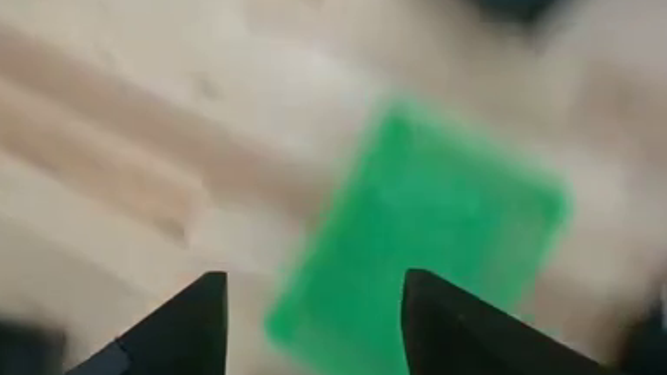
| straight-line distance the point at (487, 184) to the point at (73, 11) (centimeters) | 30 |
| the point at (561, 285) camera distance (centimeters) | 38 |
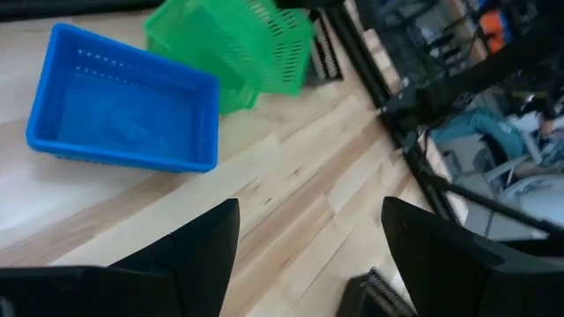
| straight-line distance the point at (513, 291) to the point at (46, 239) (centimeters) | 33 |
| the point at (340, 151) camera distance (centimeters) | 56 |
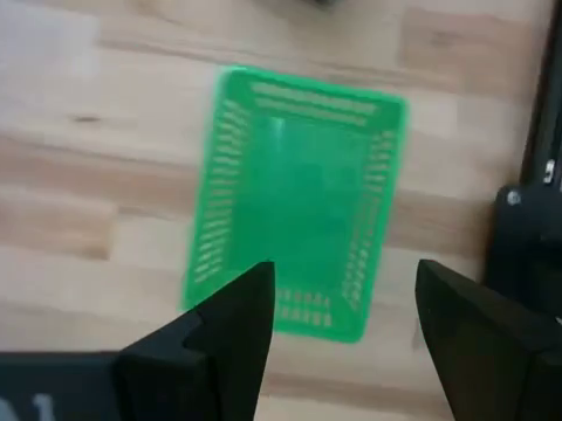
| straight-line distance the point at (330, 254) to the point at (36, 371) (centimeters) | 26 |
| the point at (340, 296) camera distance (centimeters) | 29 |
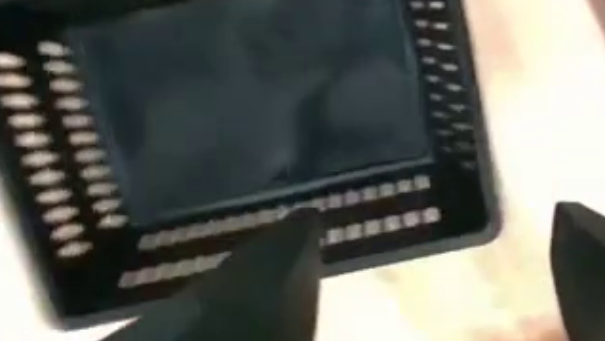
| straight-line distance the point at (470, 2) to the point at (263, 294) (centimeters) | 20 |
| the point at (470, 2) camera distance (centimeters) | 24 |
